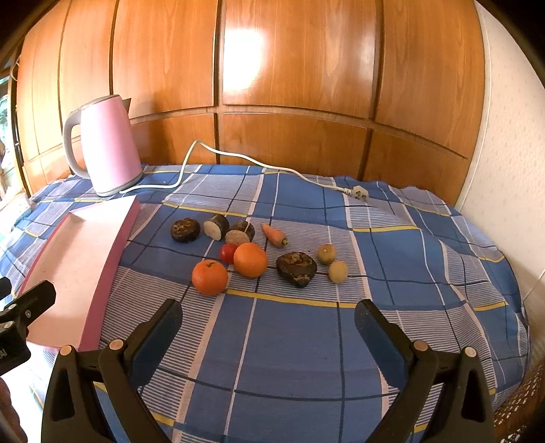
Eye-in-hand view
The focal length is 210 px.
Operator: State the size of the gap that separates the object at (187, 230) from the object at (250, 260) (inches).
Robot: 3 inches
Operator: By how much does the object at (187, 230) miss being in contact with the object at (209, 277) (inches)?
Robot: 3 inches
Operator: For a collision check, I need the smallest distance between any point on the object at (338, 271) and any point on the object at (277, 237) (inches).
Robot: 3 inches
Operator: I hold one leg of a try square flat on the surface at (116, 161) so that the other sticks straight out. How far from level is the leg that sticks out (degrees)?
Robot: 7 deg
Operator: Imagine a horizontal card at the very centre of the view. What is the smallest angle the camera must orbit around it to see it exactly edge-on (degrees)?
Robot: 34 deg
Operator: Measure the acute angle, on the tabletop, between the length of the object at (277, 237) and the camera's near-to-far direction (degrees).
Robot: 35 deg
